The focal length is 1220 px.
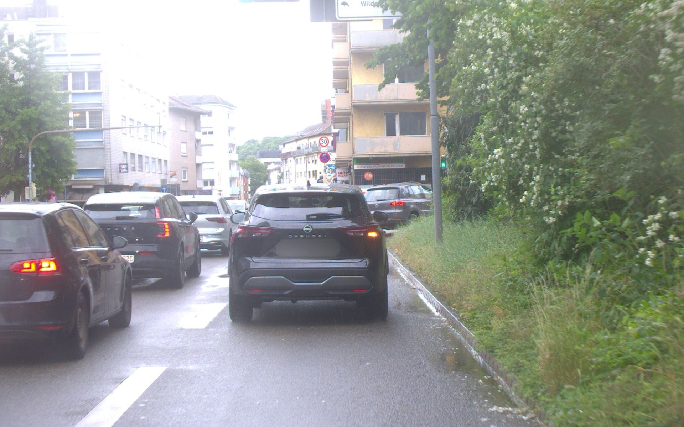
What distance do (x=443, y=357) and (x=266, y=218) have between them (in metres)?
2.94

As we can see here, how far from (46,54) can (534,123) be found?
6688 cm

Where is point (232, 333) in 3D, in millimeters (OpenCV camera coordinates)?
(-1153, 1334, 13111)

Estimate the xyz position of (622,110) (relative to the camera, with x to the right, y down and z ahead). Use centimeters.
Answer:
(212, -74, 913)

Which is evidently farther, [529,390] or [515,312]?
[515,312]

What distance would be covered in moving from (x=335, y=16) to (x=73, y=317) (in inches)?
958

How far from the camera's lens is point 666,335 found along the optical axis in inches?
283

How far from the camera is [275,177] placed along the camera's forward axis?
43.0 feet

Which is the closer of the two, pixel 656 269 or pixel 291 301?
pixel 656 269

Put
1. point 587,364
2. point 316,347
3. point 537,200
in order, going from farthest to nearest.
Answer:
point 316,347 > point 537,200 > point 587,364

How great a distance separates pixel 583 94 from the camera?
9433 mm

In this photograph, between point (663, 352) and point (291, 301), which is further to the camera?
point (291, 301)

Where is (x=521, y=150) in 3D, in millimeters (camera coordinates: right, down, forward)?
(1656, -531, 11108)

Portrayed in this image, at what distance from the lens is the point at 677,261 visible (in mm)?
8322

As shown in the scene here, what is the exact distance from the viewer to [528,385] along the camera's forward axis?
846cm

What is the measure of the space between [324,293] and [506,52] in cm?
352

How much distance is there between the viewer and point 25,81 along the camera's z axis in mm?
75517

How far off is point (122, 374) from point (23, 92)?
66.9 metres

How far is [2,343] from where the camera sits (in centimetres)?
1053

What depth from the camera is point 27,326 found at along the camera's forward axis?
409 inches

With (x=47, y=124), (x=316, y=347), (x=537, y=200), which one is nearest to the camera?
(x=537, y=200)

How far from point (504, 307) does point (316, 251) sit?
2.57 metres

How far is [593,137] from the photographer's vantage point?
9.13m
